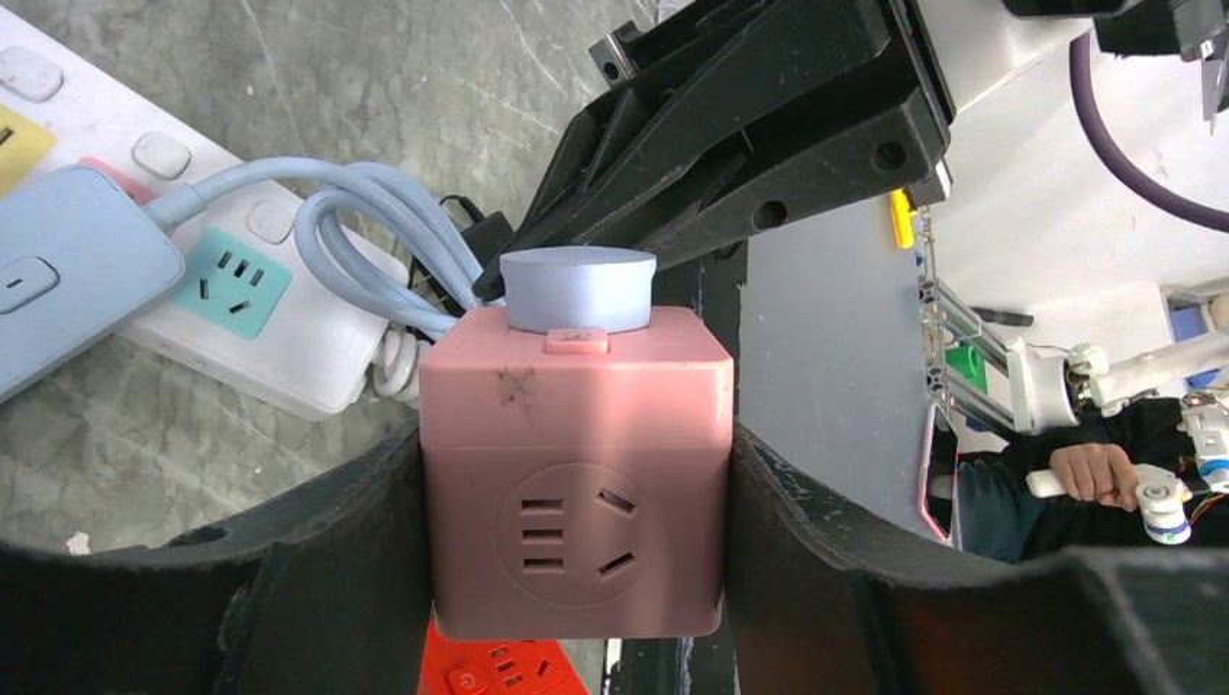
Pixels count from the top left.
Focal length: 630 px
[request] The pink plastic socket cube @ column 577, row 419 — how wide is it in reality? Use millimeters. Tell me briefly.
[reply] The pink plastic socket cube @ column 577, row 419: about 55mm.
